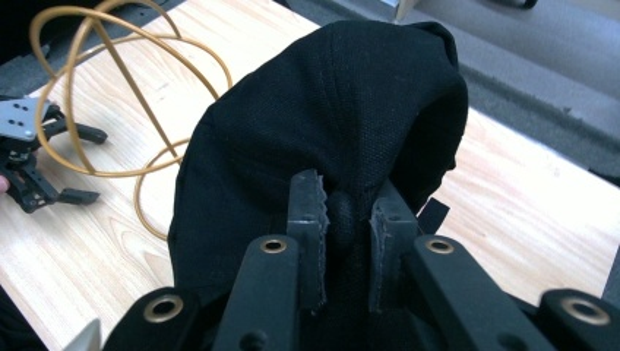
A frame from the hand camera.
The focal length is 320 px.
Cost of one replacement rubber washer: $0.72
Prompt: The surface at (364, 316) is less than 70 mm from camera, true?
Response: No.

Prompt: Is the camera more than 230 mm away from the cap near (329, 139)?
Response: No.

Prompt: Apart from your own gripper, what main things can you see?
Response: I can see a black cloth item, a looped tan cable or tube, a black mechanical device and a light wood-look tabletop.

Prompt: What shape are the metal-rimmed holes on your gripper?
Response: The metal-rimmed holes are round.

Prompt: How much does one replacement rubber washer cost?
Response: $0.72

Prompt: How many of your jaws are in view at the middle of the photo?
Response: Two of my jaws are in view there.

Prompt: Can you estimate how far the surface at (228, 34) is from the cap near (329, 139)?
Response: 556 mm.

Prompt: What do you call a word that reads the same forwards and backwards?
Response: A palindrome

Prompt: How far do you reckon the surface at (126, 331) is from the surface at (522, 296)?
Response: 434 mm.

